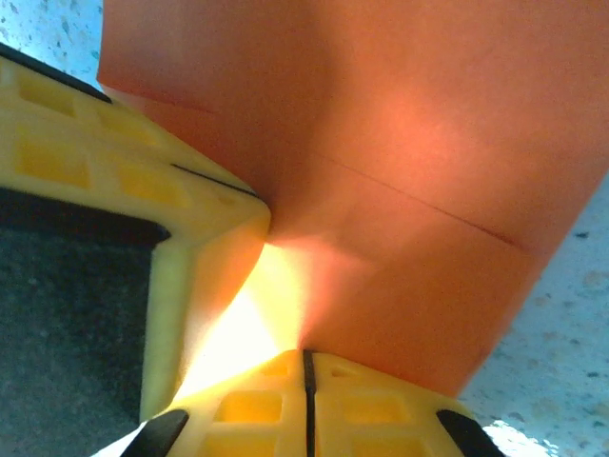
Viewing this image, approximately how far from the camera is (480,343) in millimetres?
66

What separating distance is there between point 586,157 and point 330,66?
0.039 metres

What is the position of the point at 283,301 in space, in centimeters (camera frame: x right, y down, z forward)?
(-0.5, 1.6, 8.5)

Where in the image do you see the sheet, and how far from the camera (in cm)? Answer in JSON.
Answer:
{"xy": [428, 190], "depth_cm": 6.0}

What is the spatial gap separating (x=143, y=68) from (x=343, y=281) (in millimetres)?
62

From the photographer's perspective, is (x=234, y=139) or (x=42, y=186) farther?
(x=234, y=139)

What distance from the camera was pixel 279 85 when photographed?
0.066 m

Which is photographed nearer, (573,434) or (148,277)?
(148,277)

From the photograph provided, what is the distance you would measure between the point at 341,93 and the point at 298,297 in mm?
43

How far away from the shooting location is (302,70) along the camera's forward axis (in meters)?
0.063

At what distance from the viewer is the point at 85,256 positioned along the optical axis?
0.034 metres

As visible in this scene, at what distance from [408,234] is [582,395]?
3.9 cm

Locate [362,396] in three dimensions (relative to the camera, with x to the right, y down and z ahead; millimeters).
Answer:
(10, 30, 68)

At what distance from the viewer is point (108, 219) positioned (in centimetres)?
3.8

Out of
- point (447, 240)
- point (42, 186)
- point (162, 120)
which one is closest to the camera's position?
point (42, 186)

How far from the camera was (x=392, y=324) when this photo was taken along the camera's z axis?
0.073 meters

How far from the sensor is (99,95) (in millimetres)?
70

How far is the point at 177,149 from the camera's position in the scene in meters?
0.069
